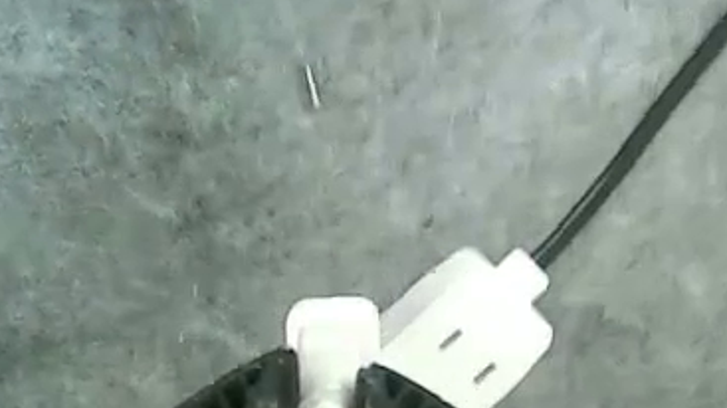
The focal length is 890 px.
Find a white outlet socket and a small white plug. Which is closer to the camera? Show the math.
White outlet socket: at (472, 337), depth ≈ 20.7 cm
Small white plug: at (329, 331), depth ≈ 14.8 cm
Compare the depths: 14.8 < 20.7
Closer: small white plug
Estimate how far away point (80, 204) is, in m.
0.202
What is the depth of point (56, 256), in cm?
20.4
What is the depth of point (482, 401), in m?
0.213
